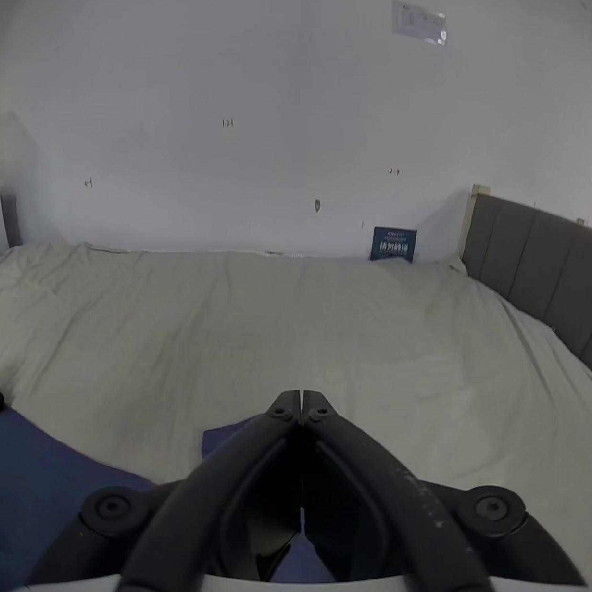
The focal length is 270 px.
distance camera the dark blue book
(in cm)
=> 103.1 cm
